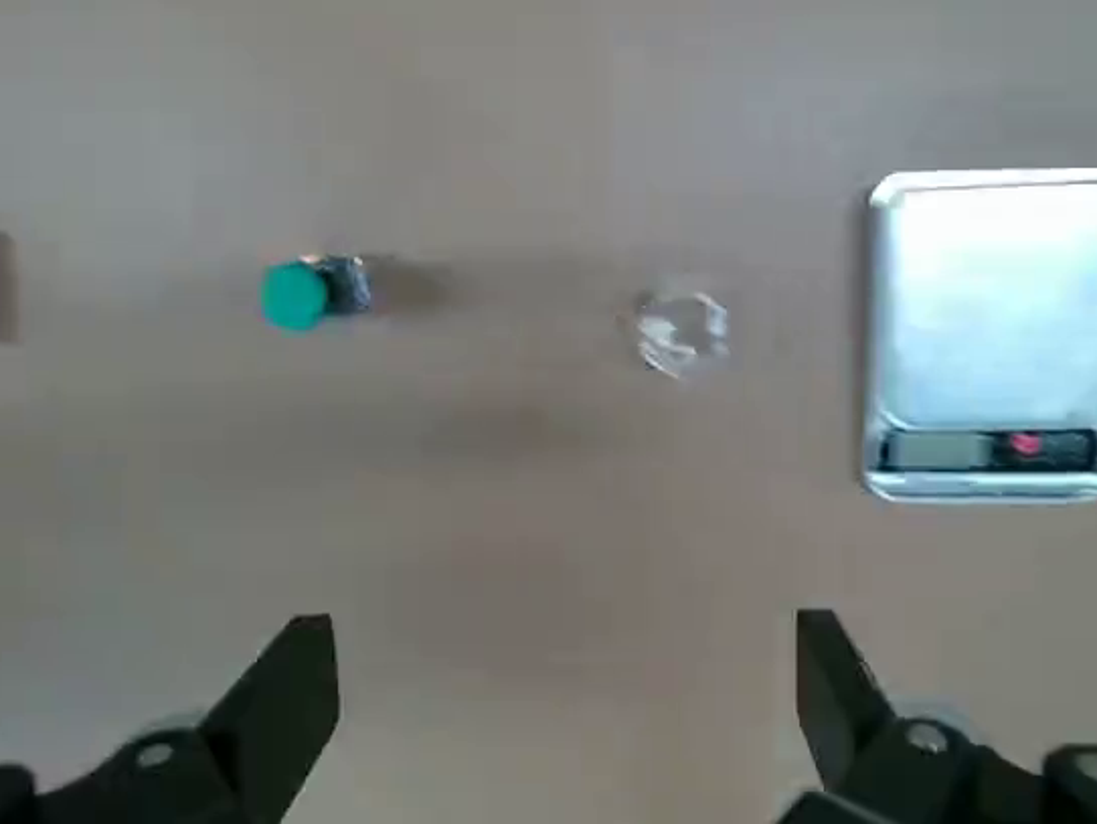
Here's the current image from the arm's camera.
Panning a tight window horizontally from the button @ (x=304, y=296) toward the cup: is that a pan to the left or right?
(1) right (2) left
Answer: 1
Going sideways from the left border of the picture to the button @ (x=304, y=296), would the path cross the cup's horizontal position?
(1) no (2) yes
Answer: 1
